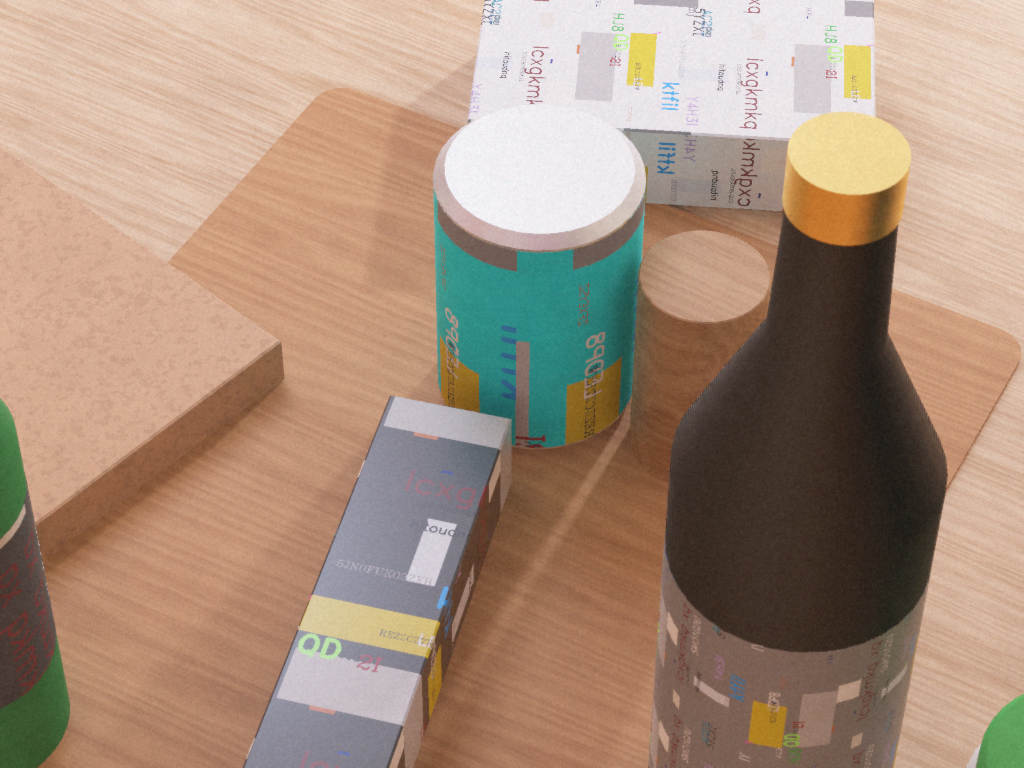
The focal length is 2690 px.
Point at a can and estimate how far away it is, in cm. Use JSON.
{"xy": [538, 271], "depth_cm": 91.6}
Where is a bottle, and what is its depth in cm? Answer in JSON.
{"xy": [804, 494], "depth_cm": 70.4}
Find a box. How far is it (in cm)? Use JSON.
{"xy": [685, 81], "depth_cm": 106.9}
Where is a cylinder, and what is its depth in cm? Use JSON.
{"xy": [688, 330], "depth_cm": 91.8}
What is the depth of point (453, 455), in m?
0.939
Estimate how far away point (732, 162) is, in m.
1.058
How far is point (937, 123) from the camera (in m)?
1.115
